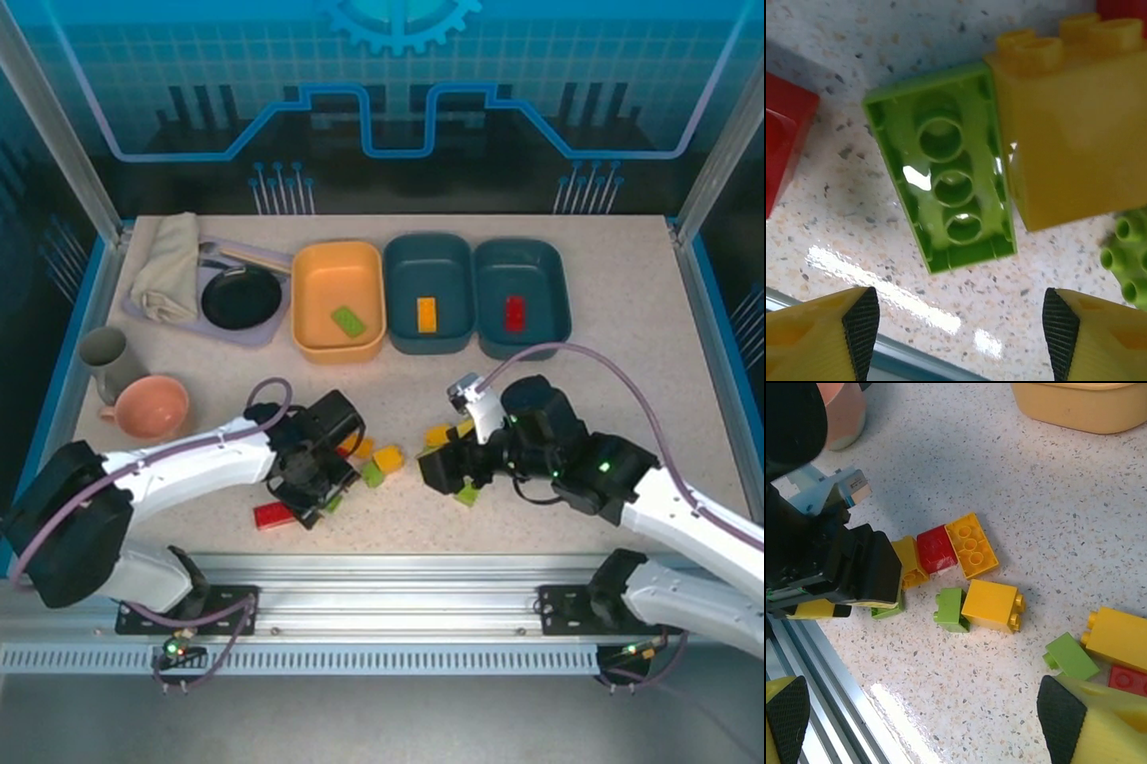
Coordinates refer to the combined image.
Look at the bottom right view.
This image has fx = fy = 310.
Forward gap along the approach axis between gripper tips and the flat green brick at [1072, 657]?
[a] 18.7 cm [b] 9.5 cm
b
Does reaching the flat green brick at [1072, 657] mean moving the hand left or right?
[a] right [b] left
a
